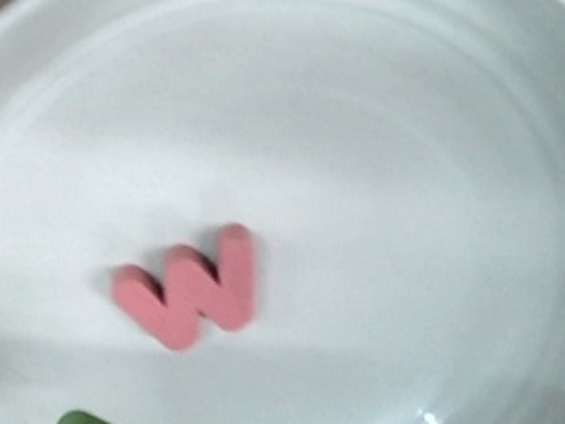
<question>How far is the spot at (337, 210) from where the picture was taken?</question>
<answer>20.2 centimeters.</answer>
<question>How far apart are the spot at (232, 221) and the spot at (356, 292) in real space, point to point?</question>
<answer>Just about 3.8 centimeters.</answer>
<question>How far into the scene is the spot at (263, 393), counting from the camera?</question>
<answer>Around 22.0 centimeters.</answer>
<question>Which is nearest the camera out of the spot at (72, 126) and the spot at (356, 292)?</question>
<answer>The closer one is the spot at (72, 126).</answer>
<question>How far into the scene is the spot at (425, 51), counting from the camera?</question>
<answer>It's 18.5 centimeters away.</answer>
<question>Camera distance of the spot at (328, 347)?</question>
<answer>Close to 21.8 centimeters.</answer>
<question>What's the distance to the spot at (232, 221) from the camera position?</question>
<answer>Roughly 19.8 centimeters.</answer>
